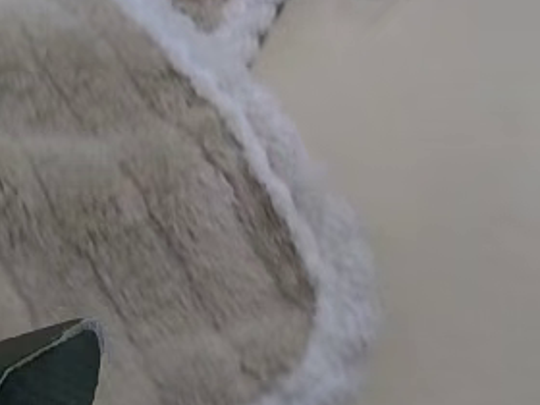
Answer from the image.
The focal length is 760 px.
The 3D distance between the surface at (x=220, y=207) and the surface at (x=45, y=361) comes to 1.6 inches.
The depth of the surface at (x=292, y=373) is 3.9 inches.
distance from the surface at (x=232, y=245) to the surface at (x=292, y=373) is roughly 0.9 inches
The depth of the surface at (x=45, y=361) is 3.3 inches.
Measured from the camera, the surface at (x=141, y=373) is 4.0 inches away.
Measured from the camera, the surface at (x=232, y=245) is 4.4 inches away.
